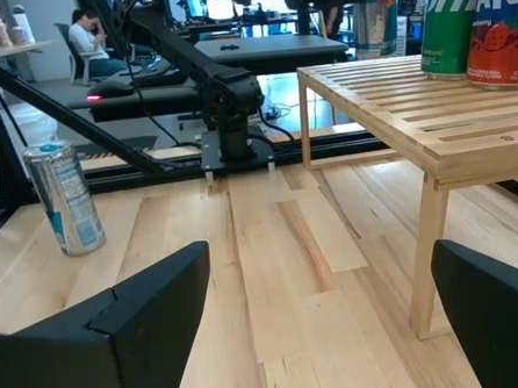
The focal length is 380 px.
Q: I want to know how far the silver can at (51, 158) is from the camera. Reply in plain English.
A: Estimated at 16.0 inches.
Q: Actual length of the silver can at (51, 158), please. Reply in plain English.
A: About 5.4 inches.
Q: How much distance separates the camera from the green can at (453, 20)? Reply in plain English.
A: 15.5 inches or so.
